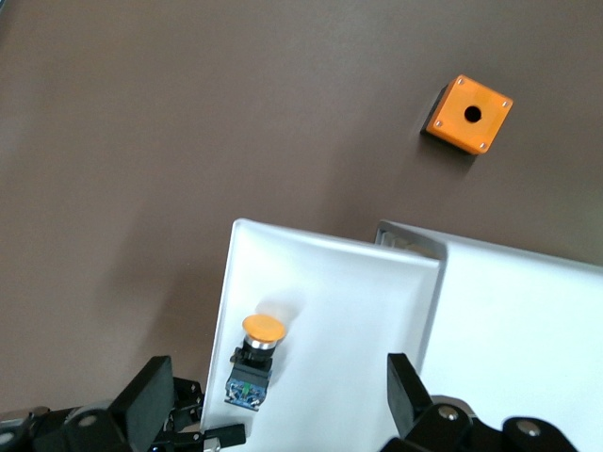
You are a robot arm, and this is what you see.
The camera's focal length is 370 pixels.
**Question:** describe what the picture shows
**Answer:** A robot gripper is over white trays on a brown surface, with an orange-capped button part in one tray and an orange box with a black hole lying off to the upper right.

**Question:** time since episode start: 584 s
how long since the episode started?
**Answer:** It has been 584 s since the episode started.

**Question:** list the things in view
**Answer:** orange-topped push button, orange box with a hole, two white trays, black gripper fingers, brown surface

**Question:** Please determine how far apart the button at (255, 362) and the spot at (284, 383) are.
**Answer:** 4.2 cm

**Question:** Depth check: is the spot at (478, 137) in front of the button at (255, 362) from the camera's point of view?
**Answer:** no

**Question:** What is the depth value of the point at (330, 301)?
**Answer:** 32.4 cm

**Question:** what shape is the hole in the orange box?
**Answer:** The hole is round.

